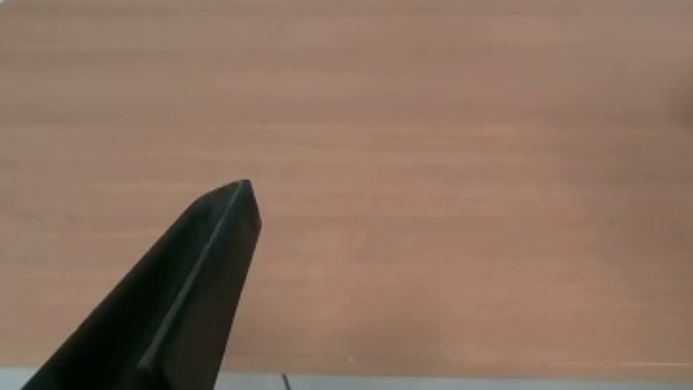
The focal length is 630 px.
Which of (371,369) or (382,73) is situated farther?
(382,73)

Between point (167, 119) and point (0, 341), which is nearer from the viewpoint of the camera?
point (0, 341)

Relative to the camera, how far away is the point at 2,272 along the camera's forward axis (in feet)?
1.527

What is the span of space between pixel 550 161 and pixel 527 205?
0.190 feet

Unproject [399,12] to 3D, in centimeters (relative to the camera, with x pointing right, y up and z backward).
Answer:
(6.3, 20.6, -71.0)

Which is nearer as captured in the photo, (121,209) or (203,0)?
(121,209)

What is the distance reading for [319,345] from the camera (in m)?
0.381

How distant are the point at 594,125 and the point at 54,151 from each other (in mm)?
460

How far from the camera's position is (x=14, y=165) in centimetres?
55.9

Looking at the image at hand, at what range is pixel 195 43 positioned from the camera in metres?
0.697

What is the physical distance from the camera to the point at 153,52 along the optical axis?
689 millimetres

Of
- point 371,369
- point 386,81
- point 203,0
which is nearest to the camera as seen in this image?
point 371,369

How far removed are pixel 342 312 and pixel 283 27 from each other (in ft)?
1.338

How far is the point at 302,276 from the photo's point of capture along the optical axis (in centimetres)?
42.6

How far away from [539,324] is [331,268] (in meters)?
0.144

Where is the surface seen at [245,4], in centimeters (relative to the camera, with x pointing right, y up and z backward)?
(-11.2, 22.0, -75.9)

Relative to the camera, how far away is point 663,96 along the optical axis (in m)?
0.539

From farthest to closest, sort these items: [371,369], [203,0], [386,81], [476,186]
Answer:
1. [203,0]
2. [386,81]
3. [476,186]
4. [371,369]

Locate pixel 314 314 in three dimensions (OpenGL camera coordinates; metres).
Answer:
(-0.019, -0.075, -0.399)

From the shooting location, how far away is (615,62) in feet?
1.944

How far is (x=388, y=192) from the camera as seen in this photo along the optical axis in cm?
48.0

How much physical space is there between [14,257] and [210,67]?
0.264 meters

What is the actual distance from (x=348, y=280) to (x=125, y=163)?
0.235m
